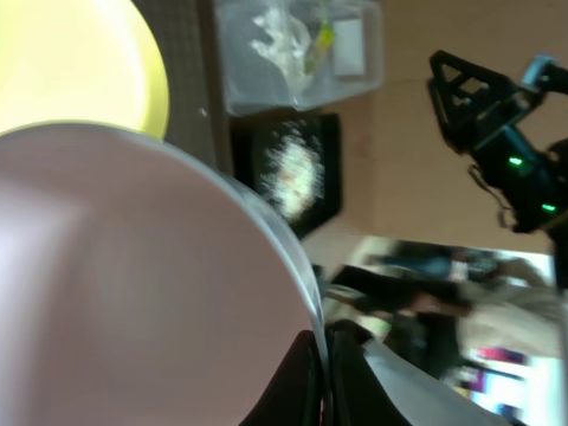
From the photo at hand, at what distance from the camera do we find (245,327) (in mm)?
135

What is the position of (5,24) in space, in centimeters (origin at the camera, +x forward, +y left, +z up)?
(28.5, 19.4, 13.2)

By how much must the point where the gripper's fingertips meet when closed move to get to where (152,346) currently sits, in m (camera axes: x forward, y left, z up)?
(0.050, 0.056, -0.015)

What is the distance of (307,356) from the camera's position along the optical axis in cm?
7.6

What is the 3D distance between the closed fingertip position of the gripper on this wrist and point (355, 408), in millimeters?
38

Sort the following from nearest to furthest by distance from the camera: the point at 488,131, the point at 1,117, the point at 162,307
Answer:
the point at 162,307, the point at 1,117, the point at 488,131

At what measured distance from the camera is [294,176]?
2.046 ft

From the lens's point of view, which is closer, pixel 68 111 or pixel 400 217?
pixel 68 111

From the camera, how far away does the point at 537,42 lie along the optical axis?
0.703 meters

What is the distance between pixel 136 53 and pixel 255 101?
19.1 centimetres

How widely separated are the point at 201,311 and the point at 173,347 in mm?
18

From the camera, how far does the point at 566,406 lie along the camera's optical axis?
0.355 metres

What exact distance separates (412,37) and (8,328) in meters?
0.892

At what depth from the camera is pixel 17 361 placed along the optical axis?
0.447 ft

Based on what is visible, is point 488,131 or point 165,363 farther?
point 488,131

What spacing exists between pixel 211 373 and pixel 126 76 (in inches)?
11.94

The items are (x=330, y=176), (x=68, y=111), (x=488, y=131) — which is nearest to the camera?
(x=68, y=111)

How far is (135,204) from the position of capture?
0.435 feet

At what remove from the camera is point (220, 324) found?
0.454 ft

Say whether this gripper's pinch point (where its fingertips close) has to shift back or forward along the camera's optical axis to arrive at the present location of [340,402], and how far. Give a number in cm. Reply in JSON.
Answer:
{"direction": "back", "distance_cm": 3.5}

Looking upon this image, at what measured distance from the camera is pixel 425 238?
0.954 metres

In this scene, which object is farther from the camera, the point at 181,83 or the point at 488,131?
the point at 181,83

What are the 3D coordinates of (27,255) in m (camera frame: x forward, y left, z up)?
(0.136, 0.085, -0.014)

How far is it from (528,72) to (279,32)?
317mm

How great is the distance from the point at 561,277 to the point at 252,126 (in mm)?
399

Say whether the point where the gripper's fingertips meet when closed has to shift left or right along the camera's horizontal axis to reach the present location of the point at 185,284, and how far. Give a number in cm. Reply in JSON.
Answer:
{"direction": "left", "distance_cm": 4.2}

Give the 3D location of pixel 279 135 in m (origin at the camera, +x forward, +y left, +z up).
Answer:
(0.581, 0.005, 0.117)
